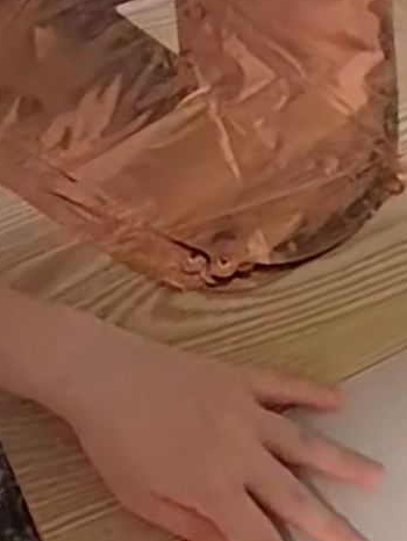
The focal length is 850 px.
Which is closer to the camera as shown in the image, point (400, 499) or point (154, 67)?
point (400, 499)

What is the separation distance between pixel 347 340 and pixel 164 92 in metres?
0.178

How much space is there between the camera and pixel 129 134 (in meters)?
0.480

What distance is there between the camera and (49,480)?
0.396 metres

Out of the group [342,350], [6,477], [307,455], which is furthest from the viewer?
[6,477]

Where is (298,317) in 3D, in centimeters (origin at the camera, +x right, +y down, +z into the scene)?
(4.9, 2.4, 44.1)

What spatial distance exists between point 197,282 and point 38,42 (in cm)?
17.6

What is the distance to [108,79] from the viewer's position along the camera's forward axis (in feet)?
1.611

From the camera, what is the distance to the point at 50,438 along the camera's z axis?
40.3 cm

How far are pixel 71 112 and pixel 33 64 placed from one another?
0.133 feet

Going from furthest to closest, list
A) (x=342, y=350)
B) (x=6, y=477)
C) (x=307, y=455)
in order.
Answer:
(x=6, y=477) > (x=342, y=350) > (x=307, y=455)

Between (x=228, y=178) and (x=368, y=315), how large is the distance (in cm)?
10.7

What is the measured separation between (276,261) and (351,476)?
11.7cm

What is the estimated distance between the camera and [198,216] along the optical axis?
45.9 cm

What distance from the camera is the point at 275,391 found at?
408 mm

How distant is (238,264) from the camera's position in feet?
1.458

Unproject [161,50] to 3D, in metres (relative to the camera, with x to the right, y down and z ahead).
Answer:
(-0.025, -0.130, 0.502)

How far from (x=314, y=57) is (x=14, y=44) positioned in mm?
178

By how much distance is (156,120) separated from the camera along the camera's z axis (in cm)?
48.2

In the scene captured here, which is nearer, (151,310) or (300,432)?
(300,432)

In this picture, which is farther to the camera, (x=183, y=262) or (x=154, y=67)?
(x=154, y=67)

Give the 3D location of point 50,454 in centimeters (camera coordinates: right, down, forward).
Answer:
(-7.3, 8.8, 40.0)

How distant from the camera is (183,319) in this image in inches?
17.20
